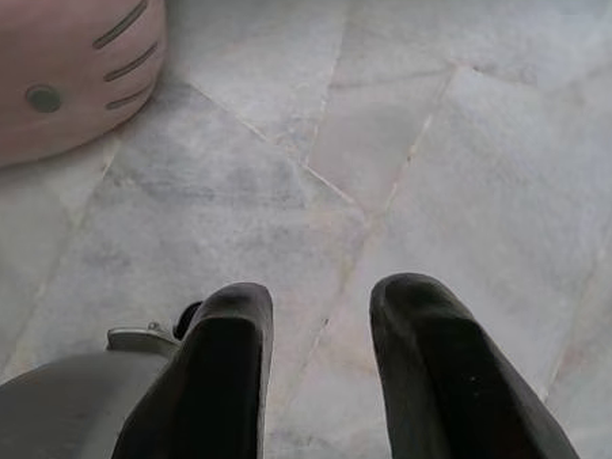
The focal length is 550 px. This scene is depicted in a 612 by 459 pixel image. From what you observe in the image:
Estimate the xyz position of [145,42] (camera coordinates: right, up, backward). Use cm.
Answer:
(-16.2, 18.8, -54.8)

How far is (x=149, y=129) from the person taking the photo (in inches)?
25.34

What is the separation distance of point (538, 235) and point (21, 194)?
2.020 feet

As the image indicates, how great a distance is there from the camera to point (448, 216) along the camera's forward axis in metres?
0.657

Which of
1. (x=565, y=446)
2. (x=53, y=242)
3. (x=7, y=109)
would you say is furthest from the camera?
(x=53, y=242)

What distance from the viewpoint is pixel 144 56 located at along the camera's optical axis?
0.558 m

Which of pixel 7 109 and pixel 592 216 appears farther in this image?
pixel 592 216

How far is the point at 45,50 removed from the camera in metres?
0.473

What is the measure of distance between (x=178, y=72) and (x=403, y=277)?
0.611m

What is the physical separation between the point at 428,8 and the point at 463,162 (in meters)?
0.192

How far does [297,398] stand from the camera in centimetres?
62.9

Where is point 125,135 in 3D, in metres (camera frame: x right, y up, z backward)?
(-0.215, 0.112, -0.641)

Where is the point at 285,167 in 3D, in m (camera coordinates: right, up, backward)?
(-0.025, 0.072, -0.650)

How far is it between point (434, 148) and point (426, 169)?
2.7 centimetres

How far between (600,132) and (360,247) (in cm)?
32.3

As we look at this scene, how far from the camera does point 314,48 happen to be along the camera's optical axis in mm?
665

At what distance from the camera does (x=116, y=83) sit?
1.815ft

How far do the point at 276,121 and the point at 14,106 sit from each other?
282 mm

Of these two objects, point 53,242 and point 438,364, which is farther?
point 53,242

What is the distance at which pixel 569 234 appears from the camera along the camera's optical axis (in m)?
0.667

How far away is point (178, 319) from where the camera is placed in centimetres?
62.8

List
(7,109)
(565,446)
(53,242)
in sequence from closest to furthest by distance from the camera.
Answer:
1. (565,446)
2. (7,109)
3. (53,242)

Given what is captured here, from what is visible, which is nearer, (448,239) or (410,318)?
(410,318)
